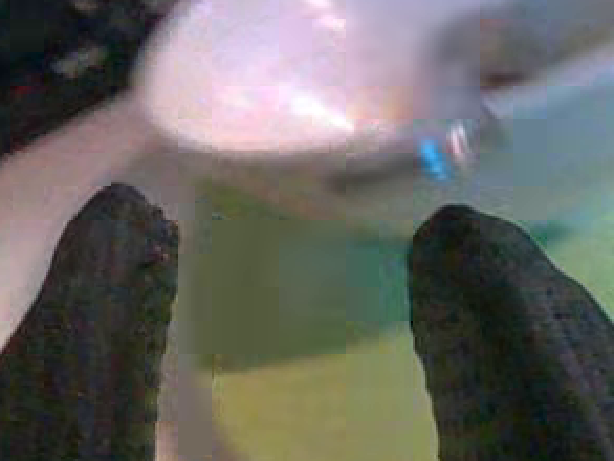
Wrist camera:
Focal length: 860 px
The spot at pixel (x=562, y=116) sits 0.124 metres from the camera.
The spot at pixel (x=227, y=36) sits 0.225 metres from the camera.
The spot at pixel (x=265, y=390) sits 0.189 metres from the camera.
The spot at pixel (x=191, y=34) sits 0.222 metres from the camera.
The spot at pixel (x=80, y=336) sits 0.071 metres from the camera.
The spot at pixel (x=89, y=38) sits 0.411 metres from the camera.
